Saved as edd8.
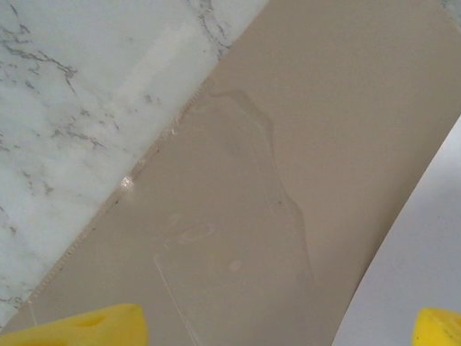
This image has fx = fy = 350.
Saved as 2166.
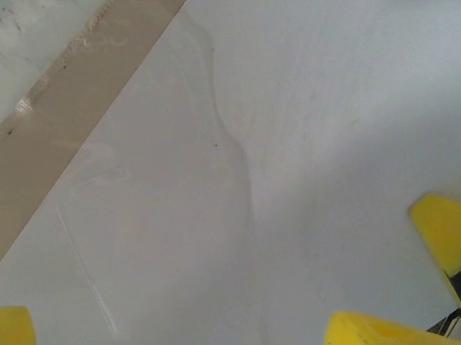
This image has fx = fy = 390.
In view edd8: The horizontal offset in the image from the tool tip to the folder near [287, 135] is 0.3 cm to the right.
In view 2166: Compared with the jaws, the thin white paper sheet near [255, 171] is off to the right.
